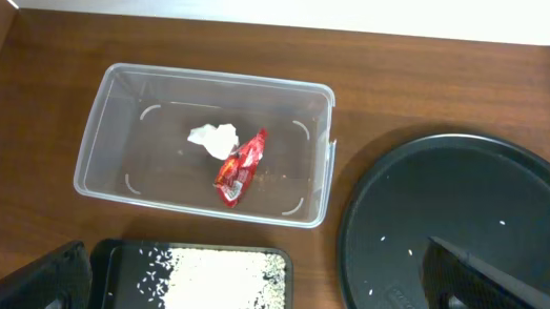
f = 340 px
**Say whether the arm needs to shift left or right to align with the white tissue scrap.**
Left

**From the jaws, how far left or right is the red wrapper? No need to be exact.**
4 centimetres to the left

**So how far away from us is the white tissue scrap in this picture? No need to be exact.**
50 centimetres

